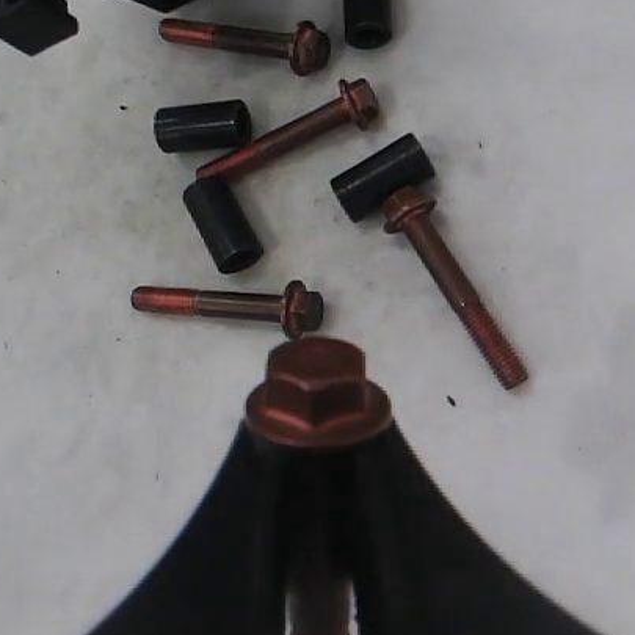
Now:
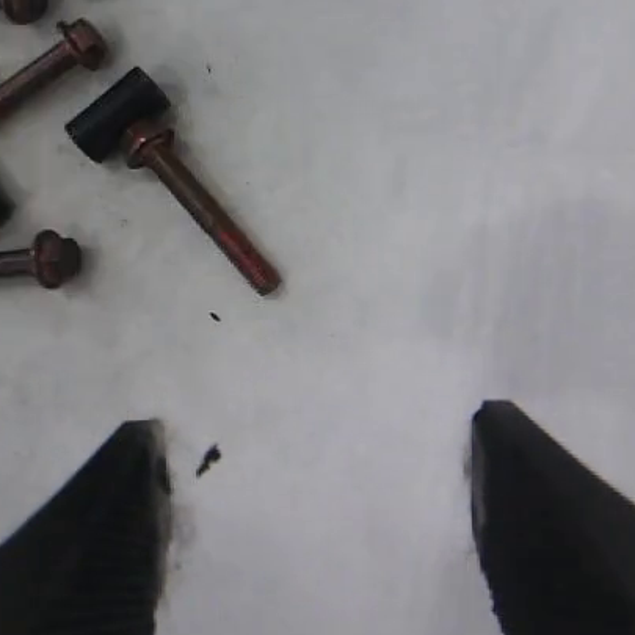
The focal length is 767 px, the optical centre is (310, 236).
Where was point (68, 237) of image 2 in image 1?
[314, 290]
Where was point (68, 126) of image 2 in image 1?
[332, 182]
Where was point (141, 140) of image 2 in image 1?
[405, 208]
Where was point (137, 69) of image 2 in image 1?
[410, 136]
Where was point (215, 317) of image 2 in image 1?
[451, 401]
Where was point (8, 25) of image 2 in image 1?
[289, 74]
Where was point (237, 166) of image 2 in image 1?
[497, 249]
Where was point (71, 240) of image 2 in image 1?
[317, 294]
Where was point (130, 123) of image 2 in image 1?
[396, 188]
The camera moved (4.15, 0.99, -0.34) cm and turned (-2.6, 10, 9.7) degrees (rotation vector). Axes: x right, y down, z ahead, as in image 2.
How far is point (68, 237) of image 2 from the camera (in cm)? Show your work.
Same point in image 1: (314, 290)
Lens distortion: small
Corrected for the turn = (314, 290) rotated by (2.6, -10, -9.7) degrees = (186, 266)
Parallax in x = 186 − 68 = 118 px
Pixels from centre = 186 − 310 = -124 px
Depth = (focal length × move right − pixels from centre × move ahead) / parallax = (767 × 4.15 − (-124) × (-0.34)) / 118 = (3183.05 − 42.16) / 118 = 3140.89 / 118 = 26.6 cm
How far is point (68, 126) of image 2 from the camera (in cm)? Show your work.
Same point in image 1: (332, 182)
Lens distortion: small
Corrected for the turn = (332, 182) rotated by (2.6, -10, -9.7) degrees = (185, 155)
Parallax in x = 185 − 68 = 117 px
Pixels from centre = 185 − 310 = -125 px
Depth = (focal length × move right − pixels from centre × move ahead) / parallax = (767 × 4.15 − (-125) × (-0.34)) / 117 = (3183.05 − 42.5) / 117 = 3140.55 / 117 = 26.8 cm
